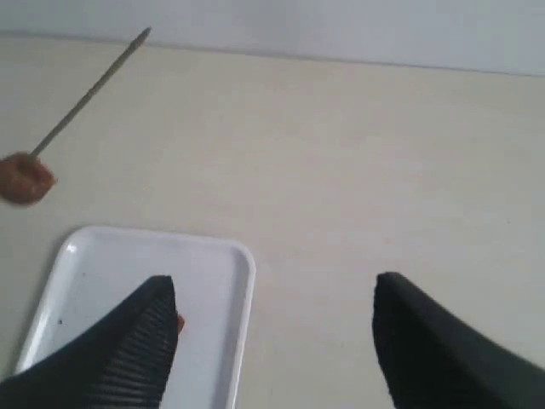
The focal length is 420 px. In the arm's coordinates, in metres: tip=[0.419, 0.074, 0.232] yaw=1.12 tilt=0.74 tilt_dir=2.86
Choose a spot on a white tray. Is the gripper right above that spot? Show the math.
White tray: pixel (103, 263)
Where the gripper would land: (312, 338)
Gap right in the picture ≈ -0.199 m
Gap up in the picture ≈ 0.068 m
Picture right, in the arm's axes = (cos(yaw), sin(yaw)) = (cos(1.12), sin(1.12)) = (0.436, 0.900)
Picture up, in the arm's axes = (-sin(yaw), cos(yaw)) = (-0.900, 0.436)
Move = gap right × picture right + gap up × picture up = -0.199 × (0.436, 0.900) + 0.068 × (-0.900, 0.436) = (-0.148, -0.149) m
Target = tip + move = (0.419, 0.074) + (-0.148, -0.149) = (0.271, -0.075) m
Distance to move = √((-0.148)² + (-0.149)²) = 0.210 m
Lined up (within 0.02 m)? 0.210 ≥ 0.02, so no
